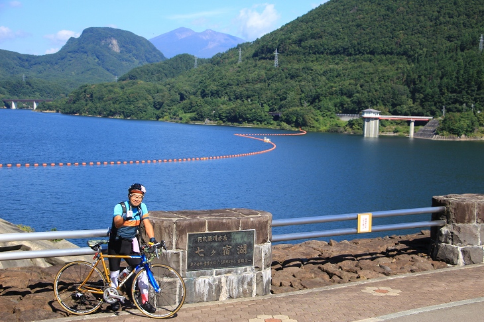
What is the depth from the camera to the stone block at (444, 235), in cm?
1089.8
